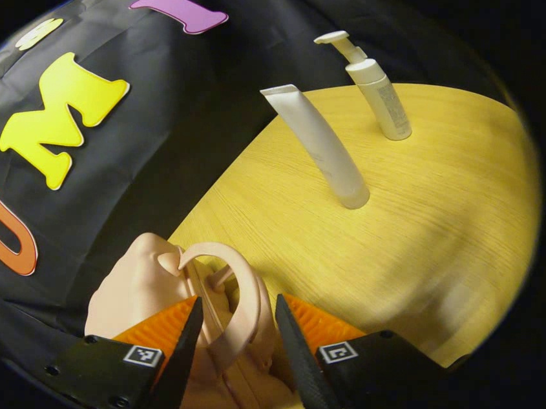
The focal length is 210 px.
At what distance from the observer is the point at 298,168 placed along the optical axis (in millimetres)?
338

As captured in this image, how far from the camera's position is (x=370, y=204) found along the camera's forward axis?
0.705ft

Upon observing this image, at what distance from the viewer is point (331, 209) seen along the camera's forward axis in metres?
0.24

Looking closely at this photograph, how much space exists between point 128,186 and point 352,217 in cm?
43.3

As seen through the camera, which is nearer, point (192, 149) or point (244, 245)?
point (244, 245)

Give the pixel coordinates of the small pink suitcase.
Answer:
[151, 286]

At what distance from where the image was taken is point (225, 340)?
104 millimetres

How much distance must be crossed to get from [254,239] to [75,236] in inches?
17.99

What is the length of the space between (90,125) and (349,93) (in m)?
0.58

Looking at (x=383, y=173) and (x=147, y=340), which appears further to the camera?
(x=383, y=173)

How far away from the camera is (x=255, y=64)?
1.342 ft

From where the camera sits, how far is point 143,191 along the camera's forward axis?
39.0 cm

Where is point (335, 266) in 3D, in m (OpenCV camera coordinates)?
(0.066, 0.071, 0.196)

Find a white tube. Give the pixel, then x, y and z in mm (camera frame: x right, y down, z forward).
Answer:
[322, 148], at (42, -52, 161)

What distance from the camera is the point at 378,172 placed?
23.3cm

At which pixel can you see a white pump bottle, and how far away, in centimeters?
(377,93), 18.0 centimeters

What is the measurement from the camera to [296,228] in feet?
0.86

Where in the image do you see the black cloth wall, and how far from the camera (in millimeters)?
[151,138], 357 millimeters

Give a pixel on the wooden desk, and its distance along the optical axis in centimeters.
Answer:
(410, 235), 16.4 centimeters

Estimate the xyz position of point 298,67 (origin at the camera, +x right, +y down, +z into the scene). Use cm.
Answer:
(9.2, -44.3, 45.9)

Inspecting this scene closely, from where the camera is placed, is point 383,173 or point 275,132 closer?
point 383,173

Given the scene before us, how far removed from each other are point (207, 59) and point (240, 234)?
453mm
